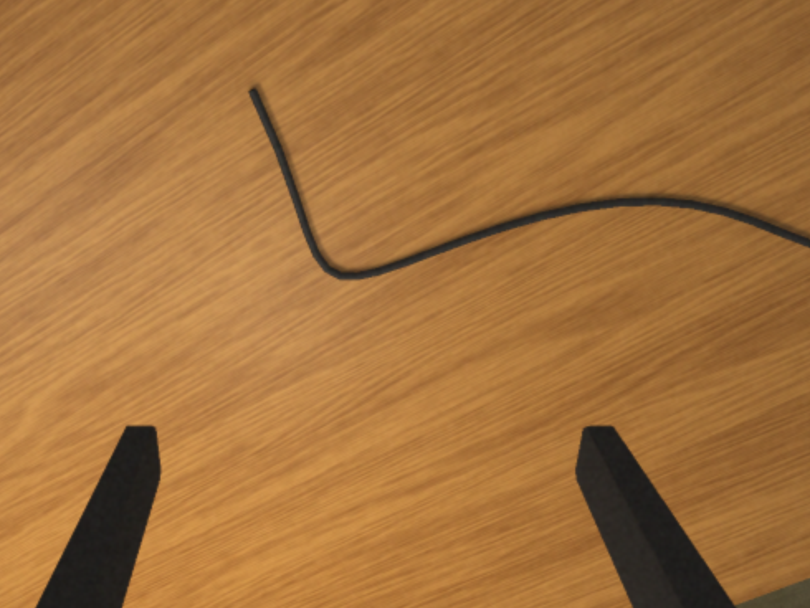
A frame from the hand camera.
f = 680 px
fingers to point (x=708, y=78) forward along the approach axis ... 8.6 inches
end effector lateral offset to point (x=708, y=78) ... right: 7.2 inches
